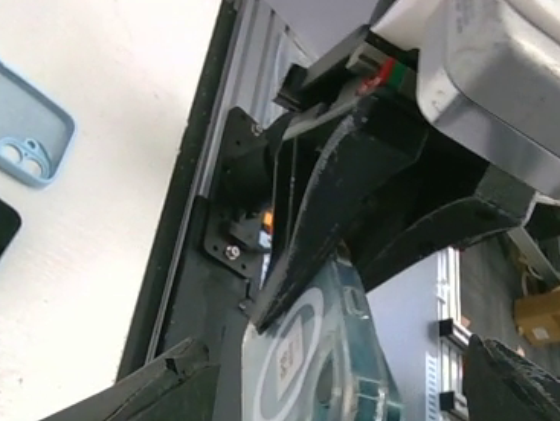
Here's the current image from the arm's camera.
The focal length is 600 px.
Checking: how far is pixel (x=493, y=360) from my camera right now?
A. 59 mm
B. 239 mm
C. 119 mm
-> C.
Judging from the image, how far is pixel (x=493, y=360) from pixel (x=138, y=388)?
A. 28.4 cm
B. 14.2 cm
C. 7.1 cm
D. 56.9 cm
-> C.
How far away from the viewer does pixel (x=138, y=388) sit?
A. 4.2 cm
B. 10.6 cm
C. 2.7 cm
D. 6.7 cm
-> B.
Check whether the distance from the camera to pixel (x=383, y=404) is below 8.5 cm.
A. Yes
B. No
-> B.
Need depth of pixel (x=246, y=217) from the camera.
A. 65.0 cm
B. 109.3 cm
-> A.
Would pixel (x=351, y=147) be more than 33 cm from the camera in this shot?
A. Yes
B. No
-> B.
